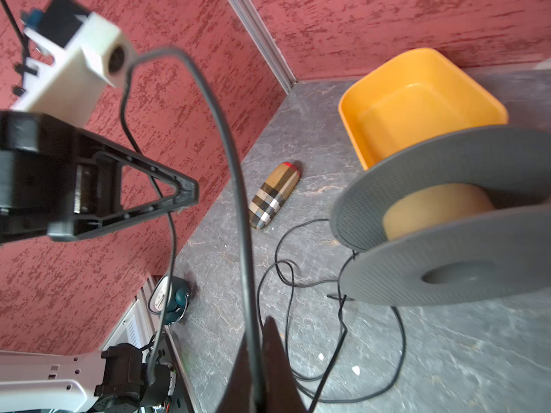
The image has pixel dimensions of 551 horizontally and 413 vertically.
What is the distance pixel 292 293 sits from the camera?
15.88 inches

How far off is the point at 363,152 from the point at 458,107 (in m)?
0.152

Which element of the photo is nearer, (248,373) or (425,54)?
(248,373)

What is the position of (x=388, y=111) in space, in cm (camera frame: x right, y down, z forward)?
(21.7, -17.4, 46.8)

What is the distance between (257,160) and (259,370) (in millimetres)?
610

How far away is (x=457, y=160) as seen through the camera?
0.178 m

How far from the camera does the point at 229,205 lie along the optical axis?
2.049 feet

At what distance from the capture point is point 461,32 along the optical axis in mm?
400

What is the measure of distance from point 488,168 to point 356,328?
24.1 cm

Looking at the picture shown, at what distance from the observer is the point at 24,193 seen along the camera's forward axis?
11.1 centimetres

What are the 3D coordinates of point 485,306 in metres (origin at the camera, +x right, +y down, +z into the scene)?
(0.229, 0.103, 0.278)

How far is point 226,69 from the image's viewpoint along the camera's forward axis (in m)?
0.641

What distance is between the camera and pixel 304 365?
13.71 inches

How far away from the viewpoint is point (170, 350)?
49.6 centimetres

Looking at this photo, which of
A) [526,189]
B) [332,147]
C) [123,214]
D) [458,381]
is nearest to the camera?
[123,214]

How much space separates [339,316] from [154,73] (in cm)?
62.3

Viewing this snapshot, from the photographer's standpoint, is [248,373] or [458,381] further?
[458,381]

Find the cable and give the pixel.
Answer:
(245, 250)
